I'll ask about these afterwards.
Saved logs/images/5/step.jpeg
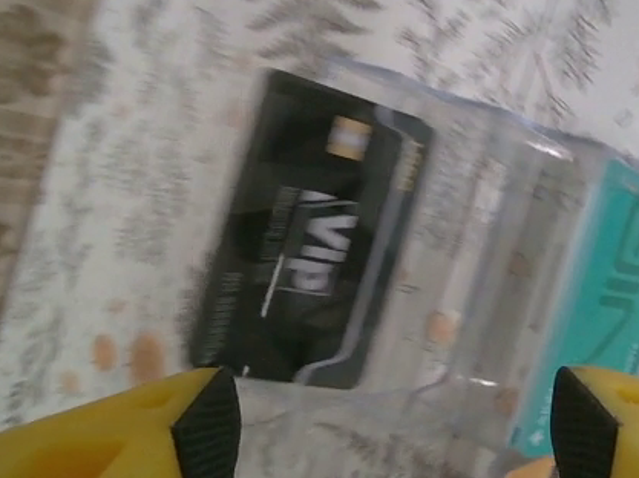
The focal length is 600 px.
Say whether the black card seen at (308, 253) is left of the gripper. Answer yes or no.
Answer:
Yes.
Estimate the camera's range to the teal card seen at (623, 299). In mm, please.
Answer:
190 millimetres.
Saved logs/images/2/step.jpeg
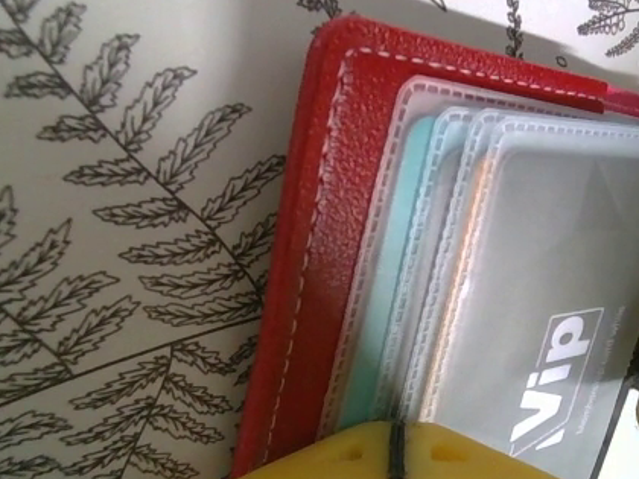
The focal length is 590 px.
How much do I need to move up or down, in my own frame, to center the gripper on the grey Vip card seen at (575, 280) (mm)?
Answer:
Up 21 millimetres.
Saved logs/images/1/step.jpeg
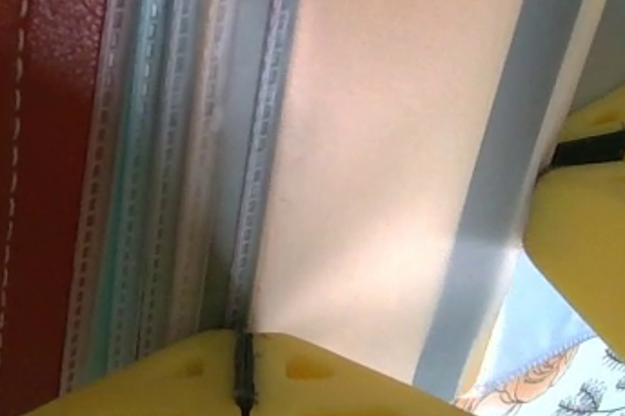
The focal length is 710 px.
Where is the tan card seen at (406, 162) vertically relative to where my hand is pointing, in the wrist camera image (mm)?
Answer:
Up 25 millimetres.
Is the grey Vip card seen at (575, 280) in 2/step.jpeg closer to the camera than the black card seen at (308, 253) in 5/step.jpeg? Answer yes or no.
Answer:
Yes.
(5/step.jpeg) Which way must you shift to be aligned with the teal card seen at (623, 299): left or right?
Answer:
Right.
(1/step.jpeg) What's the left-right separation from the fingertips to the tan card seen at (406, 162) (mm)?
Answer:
Right 21 millimetres.
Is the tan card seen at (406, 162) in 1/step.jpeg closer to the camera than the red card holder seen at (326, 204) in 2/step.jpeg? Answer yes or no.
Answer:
No.
